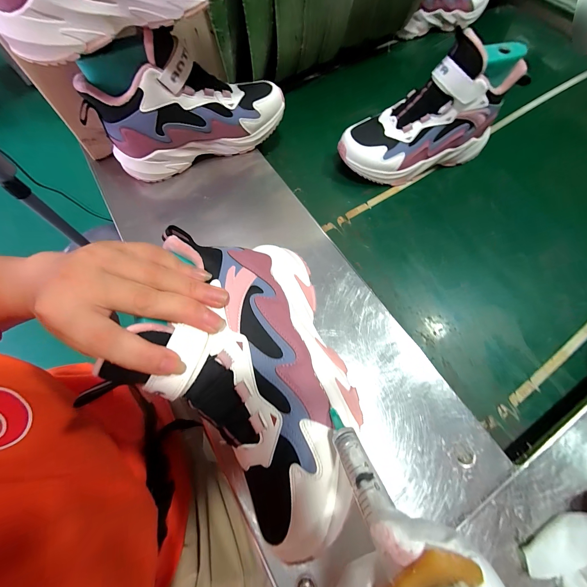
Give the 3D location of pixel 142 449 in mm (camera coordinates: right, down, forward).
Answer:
(-178, 183, 316)

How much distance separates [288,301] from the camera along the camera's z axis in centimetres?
23.0

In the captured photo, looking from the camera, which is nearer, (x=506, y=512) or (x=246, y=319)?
(x=246, y=319)

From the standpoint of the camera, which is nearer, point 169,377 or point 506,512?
point 169,377

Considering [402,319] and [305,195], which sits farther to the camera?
[305,195]

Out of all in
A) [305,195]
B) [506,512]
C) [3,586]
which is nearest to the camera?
[3,586]

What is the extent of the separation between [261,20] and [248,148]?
0.169 m

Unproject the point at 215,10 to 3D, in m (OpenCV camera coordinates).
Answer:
(-0.099, -0.358, 0.343)

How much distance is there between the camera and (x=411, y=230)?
0.410 metres

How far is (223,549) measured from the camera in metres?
0.360

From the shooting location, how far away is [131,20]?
25.8cm

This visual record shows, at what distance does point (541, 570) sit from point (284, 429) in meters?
0.245

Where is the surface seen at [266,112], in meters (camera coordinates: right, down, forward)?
(-0.040, -0.261, 0.390)

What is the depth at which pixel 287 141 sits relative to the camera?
463 mm

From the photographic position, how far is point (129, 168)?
1.228ft

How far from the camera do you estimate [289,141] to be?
1.524ft

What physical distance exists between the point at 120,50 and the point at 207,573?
61.4 cm

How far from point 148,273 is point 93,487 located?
0.172 meters

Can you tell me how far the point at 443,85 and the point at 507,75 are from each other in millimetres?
94

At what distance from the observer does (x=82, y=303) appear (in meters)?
0.162

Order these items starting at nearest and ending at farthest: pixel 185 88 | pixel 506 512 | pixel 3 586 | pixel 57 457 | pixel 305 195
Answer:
pixel 3 586
pixel 57 457
pixel 506 512
pixel 185 88
pixel 305 195

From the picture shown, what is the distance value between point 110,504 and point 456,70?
1.905 ft

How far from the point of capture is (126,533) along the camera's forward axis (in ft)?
0.689
